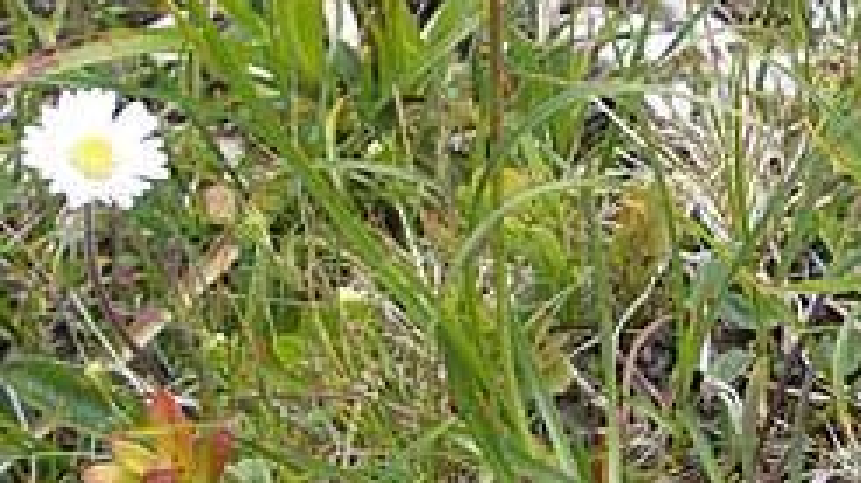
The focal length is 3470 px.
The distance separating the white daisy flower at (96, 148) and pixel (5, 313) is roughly 0.046 meters.
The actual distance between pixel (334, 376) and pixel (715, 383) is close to 0.052 meters.
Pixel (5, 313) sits 0.490 meters from the camera.
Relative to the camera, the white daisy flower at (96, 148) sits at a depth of 0.454 meters.
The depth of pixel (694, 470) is 0.474 meters.
